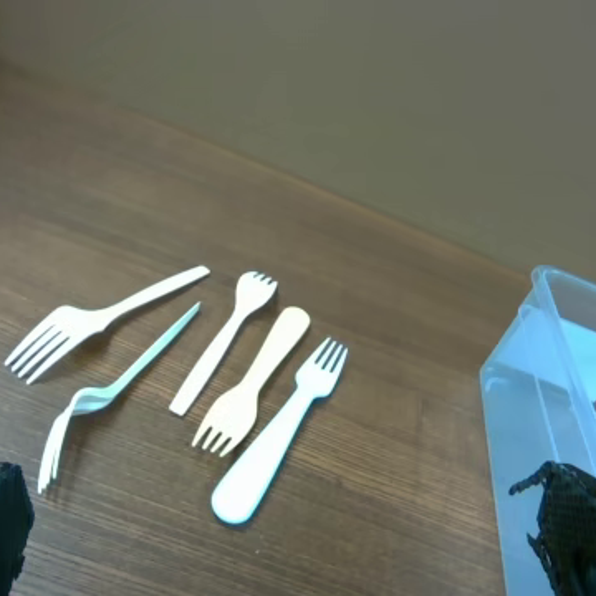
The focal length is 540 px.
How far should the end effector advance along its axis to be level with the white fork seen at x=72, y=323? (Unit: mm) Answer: Only counting the approach direction, the white fork seen at x=72, y=323 is forward of the fingertip plane by 205 mm.
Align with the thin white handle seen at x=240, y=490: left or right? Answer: In this image, the thin white handle seen at x=240, y=490 sits on the gripper's left.
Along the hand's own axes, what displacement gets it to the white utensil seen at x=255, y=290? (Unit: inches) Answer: Using the gripper's own axes, the move from the fingertips to the white utensil seen at x=255, y=290 is 1.0 in left, 4.0 in down and 11.8 in forward.
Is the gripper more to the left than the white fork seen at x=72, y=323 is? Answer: Nope.
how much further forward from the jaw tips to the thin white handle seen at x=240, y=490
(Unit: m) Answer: The gripper's remaining advance to be level with the thin white handle seen at x=240, y=490 is 0.134 m.
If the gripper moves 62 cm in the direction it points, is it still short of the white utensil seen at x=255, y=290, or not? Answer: Nope.
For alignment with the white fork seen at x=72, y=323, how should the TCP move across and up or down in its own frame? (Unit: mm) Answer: The in-plane displacement from the gripper axis to the white fork seen at x=72, y=323 amounts to 126 mm left and 79 mm down.
